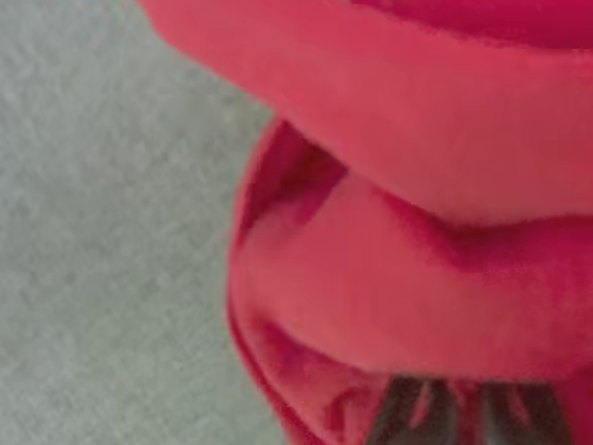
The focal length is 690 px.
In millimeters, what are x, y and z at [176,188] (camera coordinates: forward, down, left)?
(166, -8, 26)

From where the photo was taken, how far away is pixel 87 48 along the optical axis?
0.172 meters

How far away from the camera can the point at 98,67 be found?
172 mm

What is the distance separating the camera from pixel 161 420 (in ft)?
0.600

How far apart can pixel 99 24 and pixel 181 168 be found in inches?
1.48

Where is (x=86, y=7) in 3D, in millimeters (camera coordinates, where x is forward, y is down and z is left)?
(171, -48, 46)

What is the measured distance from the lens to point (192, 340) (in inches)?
6.80

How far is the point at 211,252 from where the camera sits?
164 mm

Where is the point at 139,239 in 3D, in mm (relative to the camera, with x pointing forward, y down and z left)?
(175, 4, 35)

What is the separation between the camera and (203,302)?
0.553ft

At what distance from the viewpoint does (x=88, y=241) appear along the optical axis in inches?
7.22

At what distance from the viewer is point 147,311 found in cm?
17.8

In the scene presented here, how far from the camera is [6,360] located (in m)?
0.208
